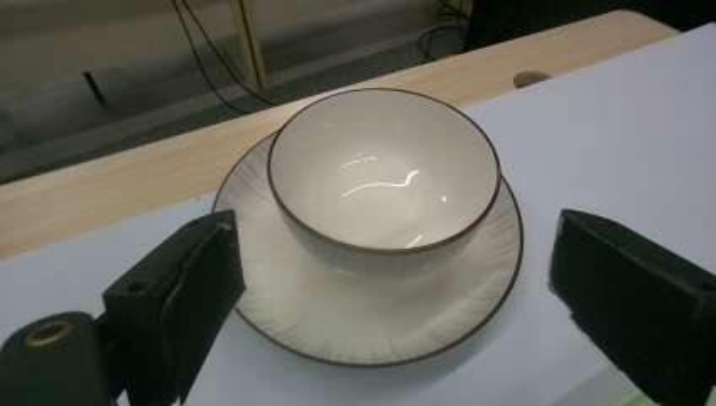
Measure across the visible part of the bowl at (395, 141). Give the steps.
Physical span ≈ 11.5 cm
Opposite edges: (267, 171), (499, 171)
Apparent span = 499 − 267 = 232 px
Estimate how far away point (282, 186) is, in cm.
19.2
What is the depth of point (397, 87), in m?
0.374
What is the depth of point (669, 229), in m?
0.246
